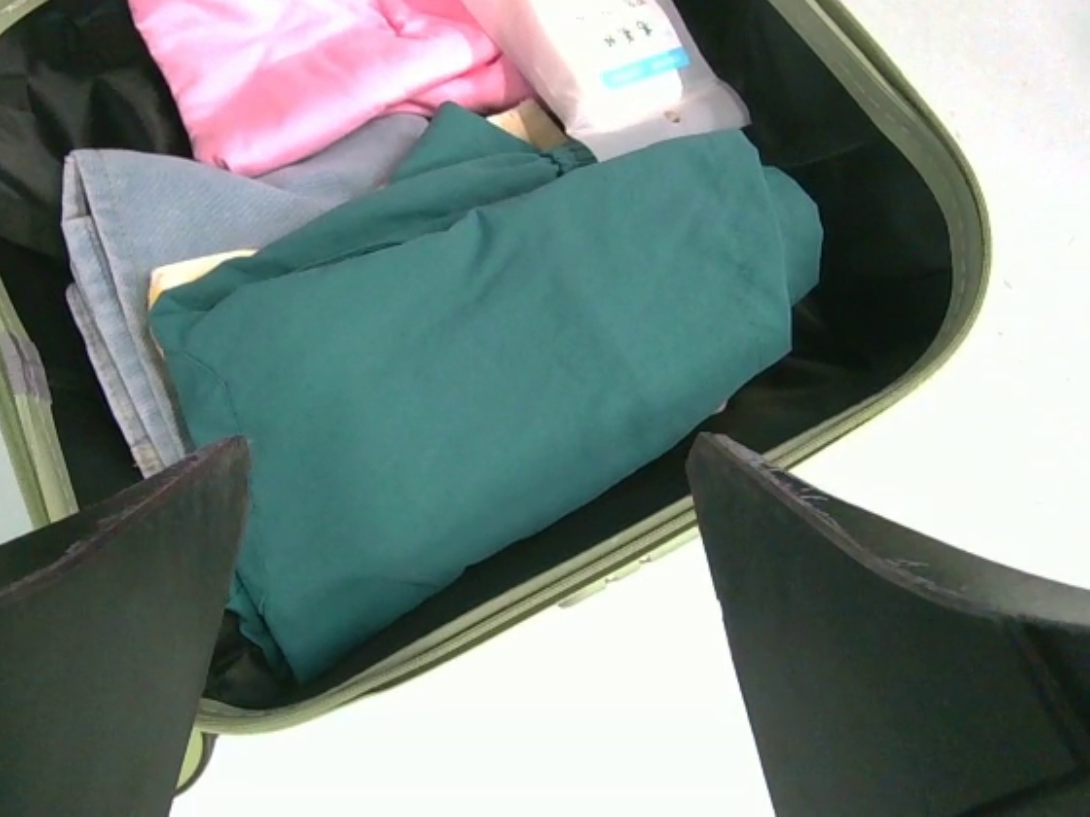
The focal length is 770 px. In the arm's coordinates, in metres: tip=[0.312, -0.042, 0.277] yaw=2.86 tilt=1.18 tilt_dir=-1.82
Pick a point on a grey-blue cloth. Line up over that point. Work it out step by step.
Grey-blue cloth: pixel (117, 253)
Spot straight below the gripper: (530, 539)
Gap right in the image ≈ -0.187 m
Gap up in the image ≈ 0.127 m
Image right, in the arm's axes = (cos(yaw), sin(yaw)) = (cos(2.86), sin(2.86)) = (-0.961, 0.278)
Image up, in the arm's axes = (-sin(yaw), cos(yaw)) = (-0.278, -0.961)
Move = gap right * image right + gap up * image up = -0.187 * (-0.961, 0.278) + 0.127 * (-0.278, -0.961) = (0.144, -0.174) m
Target = tip + move = (0.312, -0.042) + (0.144, -0.174) = (0.456, -0.216) m
Length of the move = sqrt(0.144^2 + (-0.174)^2) = 0.226 m
Already lined up (within 0.02 m)? 0.226 >= 0.02, so no
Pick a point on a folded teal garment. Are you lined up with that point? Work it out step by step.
Folded teal garment: pixel (487, 329)
Spot straight below the gripper: (530, 539)
Gap right in the image ≈ -0.014 m
Gap up in the image ≈ 0.084 m
Image right, in the arm's axes = (cos(yaw), sin(yaw)) = (cos(2.86), sin(2.86)) = (-0.961, 0.278)
Image up, in the arm's axes = (-sin(yaw), cos(yaw)) = (-0.278, -0.961)
Move = gap right * image right + gap up * image up = -0.014 * (-0.961, 0.278) + 0.084 * (-0.278, -0.961) = (-0.010, -0.085) m
Target = tip + move = (0.312, -0.042) + (-0.010, -0.085) = (0.302, -0.127) m
Length of the move = sqrt((-0.010)^2 + (-0.085)^2) = 0.086 m
Lined up (within 0.02 m)? 0.086 >= 0.02, so no
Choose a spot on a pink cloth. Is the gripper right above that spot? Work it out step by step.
Pink cloth: pixel (312, 18)
Spot straight below the gripper: (530, 539)
Gap right in the image ≈ -0.120 m
Gap up in the image ≈ 0.296 m
Image right, in the arm's axes = (cos(yaw), sin(yaw)) = (cos(2.86), sin(2.86)) = (-0.961, 0.278)
Image up, in the arm's axes = (-sin(yaw), cos(yaw)) = (-0.278, -0.961)
Move = gap right * image right + gap up * image up = -0.120 * (-0.961, 0.278) + 0.296 * (-0.278, -0.961) = (0.033, -0.318) m
Target = tip + move = (0.312, -0.042) + (0.033, -0.318) = (0.345, -0.360) m
Length of the move = sqrt(0.033^2 + (-0.318)^2) = 0.320 m
Lined up (within 0.02 m)? 0.320 >= 0.02, so no
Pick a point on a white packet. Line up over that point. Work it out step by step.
White packet: pixel (582, 18)
Spot straight below the gripper: (530, 539)
Gap right in the image ≈ 0.034 m
Gap up in the image ≈ 0.251 m
Image right, in the arm's axes = (cos(yaw), sin(yaw)) = (cos(2.86), sin(2.86)) = (-0.961, 0.278)
Image up, in the arm's axes = (-sin(yaw), cos(yaw)) = (-0.278, -0.961)
Move = gap right * image right + gap up * image up = 0.034 * (-0.961, 0.278) + 0.251 * (-0.278, -0.961) = (-0.102, -0.232) m
Target = tip + move = (0.312, -0.042) + (-0.102, -0.232) = (0.210, -0.274) m
Length of the move = sqrt((-0.102)^2 + (-0.232)^2) = 0.253 m
Already lined up (within 0.02 m)? 0.253 >= 0.02, so no
